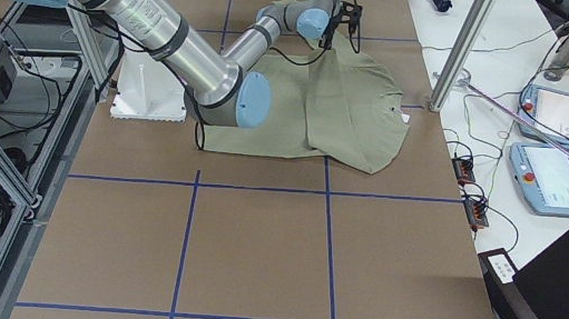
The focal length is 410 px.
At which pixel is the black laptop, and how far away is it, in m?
(558, 298), 0.896 m
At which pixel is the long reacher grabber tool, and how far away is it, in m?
(464, 80), 1.681 m
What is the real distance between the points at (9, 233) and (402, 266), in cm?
180.5
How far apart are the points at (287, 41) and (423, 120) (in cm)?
63.5
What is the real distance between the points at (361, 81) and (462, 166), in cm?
46.5
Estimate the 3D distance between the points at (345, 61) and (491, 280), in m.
0.945
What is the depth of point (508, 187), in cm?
137.5
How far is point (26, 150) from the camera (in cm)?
227.1
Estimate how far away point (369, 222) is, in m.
1.182
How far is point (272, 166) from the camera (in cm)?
130.0
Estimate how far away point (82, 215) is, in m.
1.187
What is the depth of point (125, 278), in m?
1.073
